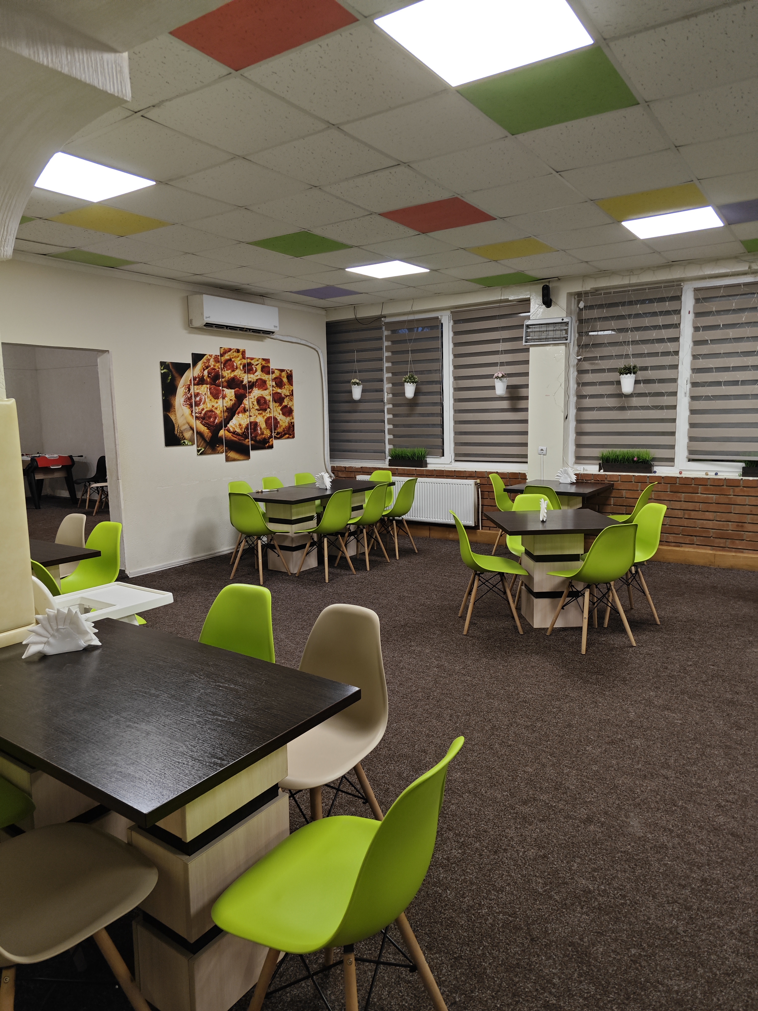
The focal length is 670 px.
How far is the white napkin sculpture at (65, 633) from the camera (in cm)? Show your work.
Edges: (22, 641), (96, 630)
Actual span ≈ 24.4 cm
Span in the image = √((96 − 22)² + (641 − 630)²) = 75 px
Depth = focal length × actual span ÷ span in the image = 670 × 24.4 ÷ 75 = 218.0 cm
